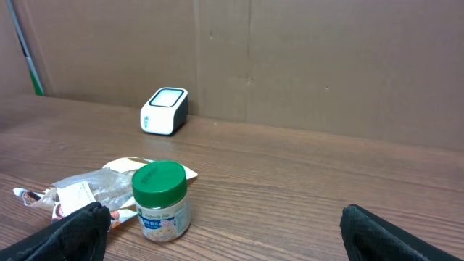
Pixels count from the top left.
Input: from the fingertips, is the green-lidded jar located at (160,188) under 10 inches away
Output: yes
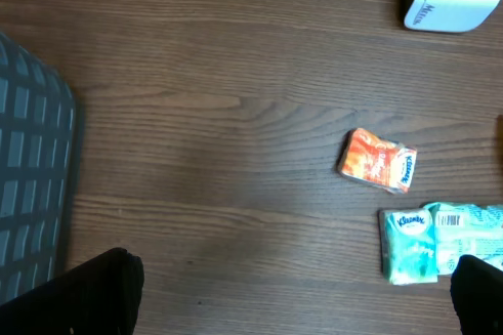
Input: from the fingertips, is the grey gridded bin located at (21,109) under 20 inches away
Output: yes
